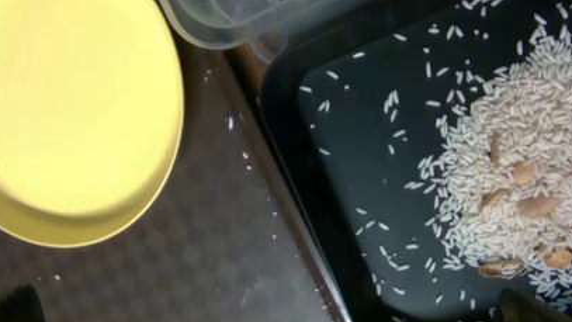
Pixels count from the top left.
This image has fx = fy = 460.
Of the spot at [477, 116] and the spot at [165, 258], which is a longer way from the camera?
the spot at [165, 258]
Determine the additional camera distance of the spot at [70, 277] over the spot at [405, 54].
6.8 centimeters
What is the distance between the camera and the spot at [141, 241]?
28.4 centimeters
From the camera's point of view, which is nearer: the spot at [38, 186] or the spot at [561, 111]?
the spot at [561, 111]
